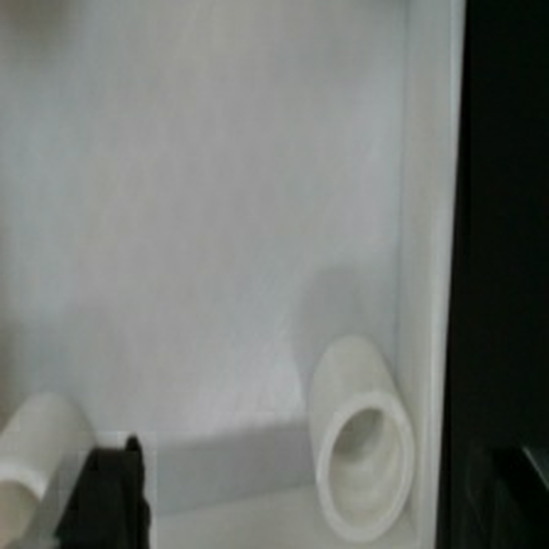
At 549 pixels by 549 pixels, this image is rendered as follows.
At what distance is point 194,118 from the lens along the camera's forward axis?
137 millimetres

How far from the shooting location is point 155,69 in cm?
13.4

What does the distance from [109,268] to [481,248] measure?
14.3 cm

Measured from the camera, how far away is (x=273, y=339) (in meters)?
0.15

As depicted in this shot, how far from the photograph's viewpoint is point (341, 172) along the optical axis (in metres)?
0.14

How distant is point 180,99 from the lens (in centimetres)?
13.5

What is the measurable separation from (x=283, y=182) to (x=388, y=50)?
4.6 cm

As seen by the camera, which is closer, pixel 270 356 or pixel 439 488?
pixel 270 356

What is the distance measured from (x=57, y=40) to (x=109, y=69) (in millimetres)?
17

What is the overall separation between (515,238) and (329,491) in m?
0.09

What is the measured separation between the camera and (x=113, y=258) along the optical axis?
0.459 ft

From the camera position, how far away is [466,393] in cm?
16.5

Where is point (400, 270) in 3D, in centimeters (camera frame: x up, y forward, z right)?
(0.0, 15.1, 4.8)

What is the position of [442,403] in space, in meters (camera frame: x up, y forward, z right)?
(-0.030, 0.155, 0.065)

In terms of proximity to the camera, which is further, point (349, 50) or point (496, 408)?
point (496, 408)

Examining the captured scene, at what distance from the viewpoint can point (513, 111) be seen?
0.479 ft

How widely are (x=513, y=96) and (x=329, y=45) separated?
0.232ft

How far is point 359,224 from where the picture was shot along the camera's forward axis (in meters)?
0.15

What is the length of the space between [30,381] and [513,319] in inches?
7.51

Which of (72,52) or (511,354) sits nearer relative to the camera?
(72,52)

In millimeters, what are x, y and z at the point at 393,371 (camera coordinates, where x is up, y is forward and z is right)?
(-23, 159, 47)
